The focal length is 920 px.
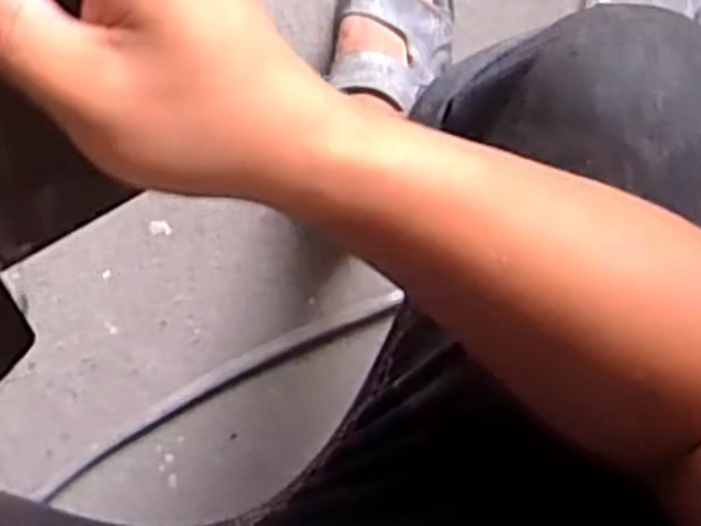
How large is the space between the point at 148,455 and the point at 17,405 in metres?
0.123

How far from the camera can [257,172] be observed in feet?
0.899

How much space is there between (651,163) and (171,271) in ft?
1.847

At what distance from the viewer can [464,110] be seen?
1.475 feet

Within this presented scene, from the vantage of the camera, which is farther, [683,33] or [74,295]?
[74,295]

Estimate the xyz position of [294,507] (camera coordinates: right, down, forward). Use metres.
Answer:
(-0.027, 0.124, 0.484)

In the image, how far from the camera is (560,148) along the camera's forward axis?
0.393 meters

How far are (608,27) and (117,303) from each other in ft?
1.903

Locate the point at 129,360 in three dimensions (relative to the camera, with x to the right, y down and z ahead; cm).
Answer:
(-19.8, 8.7, 86.7)

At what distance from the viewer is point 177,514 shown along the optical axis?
2.904ft

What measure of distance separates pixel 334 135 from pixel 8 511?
321 millimetres

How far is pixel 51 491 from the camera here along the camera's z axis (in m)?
0.864

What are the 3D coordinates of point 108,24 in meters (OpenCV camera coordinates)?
(-0.065, -0.065, 0.253)

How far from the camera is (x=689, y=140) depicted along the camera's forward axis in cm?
37.7

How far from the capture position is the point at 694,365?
1.007ft

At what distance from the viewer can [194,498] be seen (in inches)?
34.93

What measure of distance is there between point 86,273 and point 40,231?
55.9 centimetres

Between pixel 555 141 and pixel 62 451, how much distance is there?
62.6 cm

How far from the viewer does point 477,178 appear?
306mm
